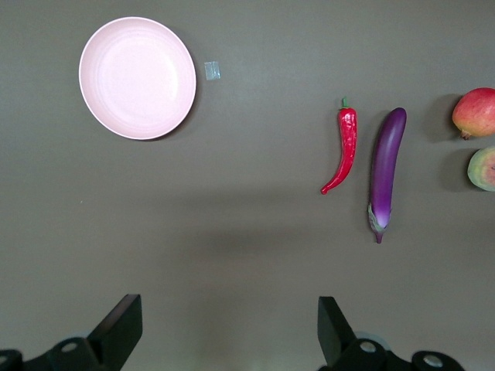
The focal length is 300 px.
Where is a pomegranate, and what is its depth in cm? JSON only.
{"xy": [476, 111], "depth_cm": 48.8}
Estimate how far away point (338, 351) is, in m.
0.114
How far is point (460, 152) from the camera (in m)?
0.556
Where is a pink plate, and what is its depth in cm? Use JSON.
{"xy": [138, 76], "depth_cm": 51.9}
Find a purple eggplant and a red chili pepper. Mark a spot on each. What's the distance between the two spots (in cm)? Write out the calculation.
Purple eggplant: pixel (386, 165), depth: about 52.5 cm
Red chili pepper: pixel (345, 148), depth: about 53.8 cm
Difference in the image plane: about 7.6 cm
Depth difference = 53.8 - 52.5 = 1.3 cm
Total distance = sqrt(difference in the image plane^2 + depth difference^2) = sqrt(7.6^2 + 1.3^2) = 7.7 cm
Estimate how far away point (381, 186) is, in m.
0.536
